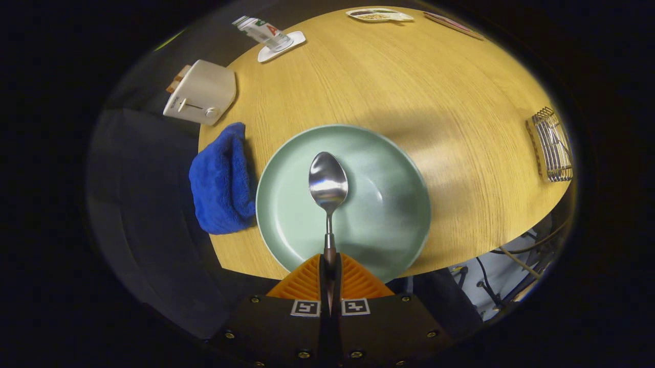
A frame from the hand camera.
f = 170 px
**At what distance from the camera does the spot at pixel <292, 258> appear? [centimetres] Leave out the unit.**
18.9

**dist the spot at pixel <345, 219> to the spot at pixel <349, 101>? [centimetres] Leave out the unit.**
16.0

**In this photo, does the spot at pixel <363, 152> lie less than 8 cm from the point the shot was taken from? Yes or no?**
no

